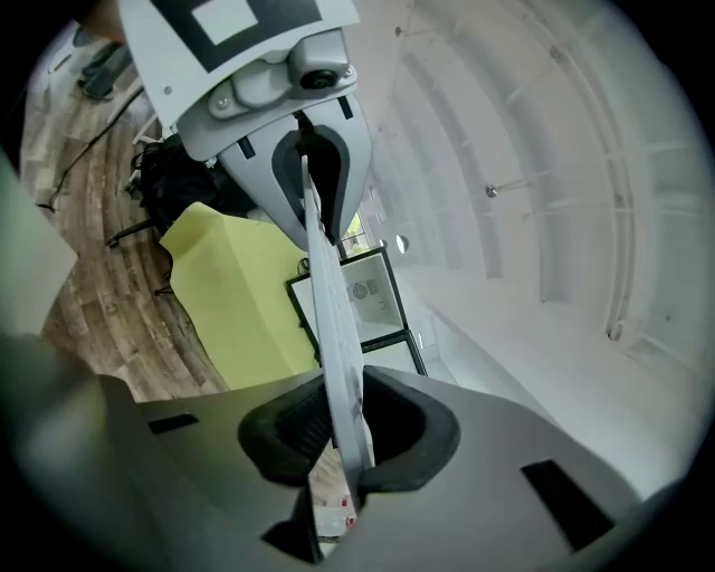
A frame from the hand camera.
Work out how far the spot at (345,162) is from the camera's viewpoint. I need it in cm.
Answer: 10.2cm.
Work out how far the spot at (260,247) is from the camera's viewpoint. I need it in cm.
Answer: 65.3cm.
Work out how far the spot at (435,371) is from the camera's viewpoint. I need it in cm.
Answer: 383.2cm.
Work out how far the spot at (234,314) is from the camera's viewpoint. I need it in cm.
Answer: 53.3cm.
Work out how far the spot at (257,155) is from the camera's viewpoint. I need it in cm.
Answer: 7.4cm.
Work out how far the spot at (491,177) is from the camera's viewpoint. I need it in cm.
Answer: 195.7cm.
